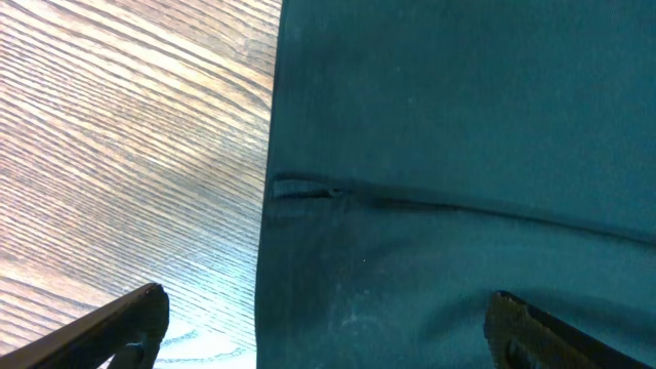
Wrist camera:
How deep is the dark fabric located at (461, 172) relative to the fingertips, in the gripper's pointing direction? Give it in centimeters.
Measured along the approach axis, the fingertips are short of the dark fabric located at (461, 172) by 10.5 centimeters.

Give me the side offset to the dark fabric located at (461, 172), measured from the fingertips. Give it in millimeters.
Measured sideways from the fingers, the position of the dark fabric located at (461, 172) is 77 millimeters right.

